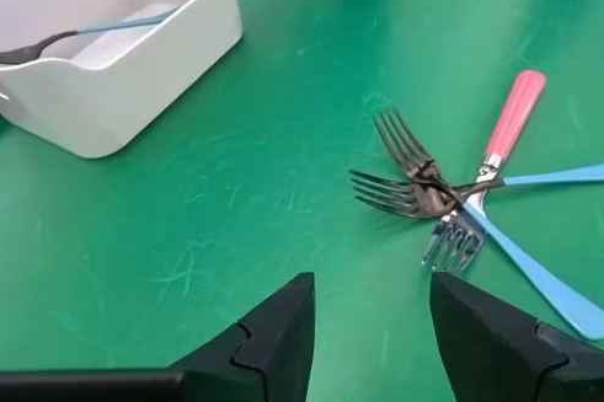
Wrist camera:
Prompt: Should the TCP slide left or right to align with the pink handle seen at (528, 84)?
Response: Right

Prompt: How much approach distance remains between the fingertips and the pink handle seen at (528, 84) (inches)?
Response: Around 7.8in

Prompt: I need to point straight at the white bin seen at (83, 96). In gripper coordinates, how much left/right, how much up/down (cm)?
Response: Left by 16.7cm, then up by 4.5cm

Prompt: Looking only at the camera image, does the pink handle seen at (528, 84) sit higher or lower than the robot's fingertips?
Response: Higher

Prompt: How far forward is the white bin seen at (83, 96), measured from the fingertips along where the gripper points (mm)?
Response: Around 156mm

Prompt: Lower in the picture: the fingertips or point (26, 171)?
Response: The fingertips

